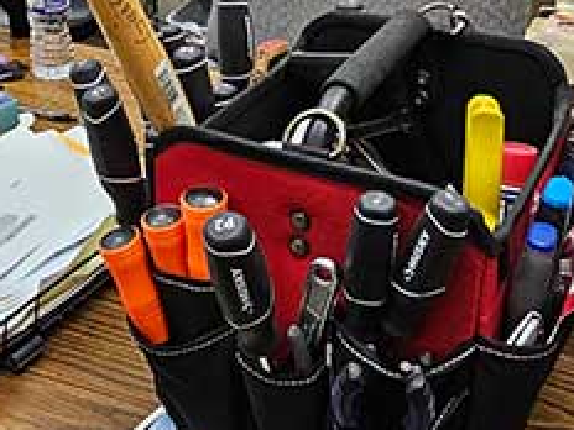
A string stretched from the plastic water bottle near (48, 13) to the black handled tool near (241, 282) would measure 0.8 m.
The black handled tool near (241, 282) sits 1.0 m from the camera.
